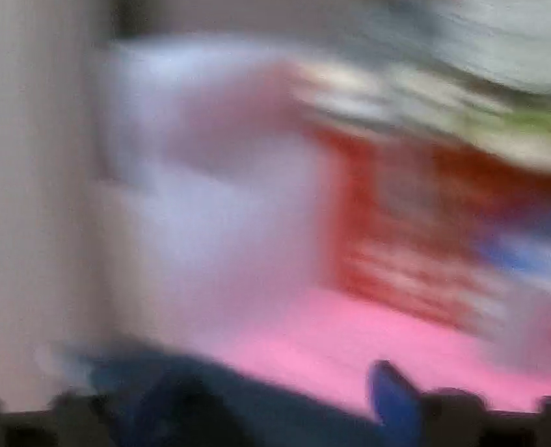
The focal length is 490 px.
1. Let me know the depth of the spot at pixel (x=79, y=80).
approximately 0.26 metres
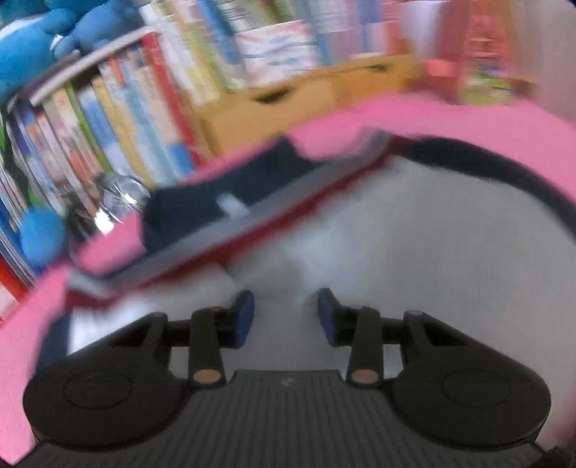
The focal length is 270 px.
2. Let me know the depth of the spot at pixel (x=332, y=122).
approximately 0.39 metres
